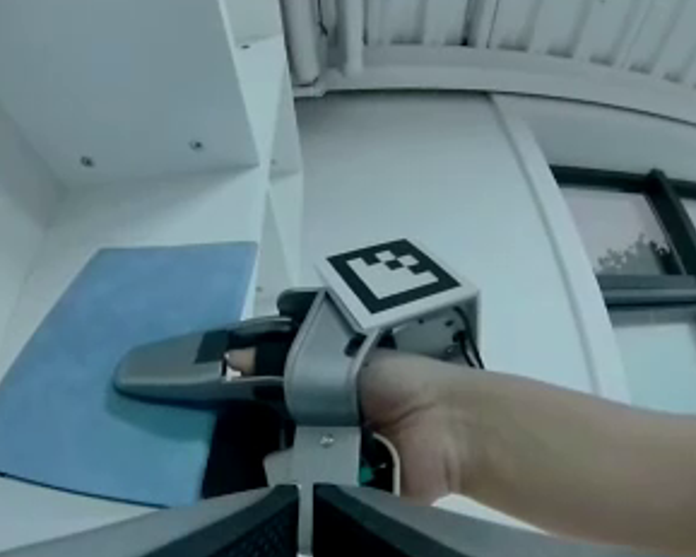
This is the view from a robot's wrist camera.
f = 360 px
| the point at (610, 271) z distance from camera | 145.2 cm |
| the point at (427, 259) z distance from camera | 18.6 cm |
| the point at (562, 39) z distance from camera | 141.0 cm |
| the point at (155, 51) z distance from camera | 24.3 cm |
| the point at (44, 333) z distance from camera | 20.3 cm |
